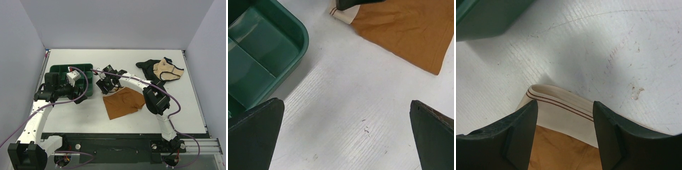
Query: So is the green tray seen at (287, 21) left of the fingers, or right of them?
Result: left
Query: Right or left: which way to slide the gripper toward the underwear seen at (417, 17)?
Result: right
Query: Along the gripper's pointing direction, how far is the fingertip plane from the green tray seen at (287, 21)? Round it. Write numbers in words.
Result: fourteen centimetres
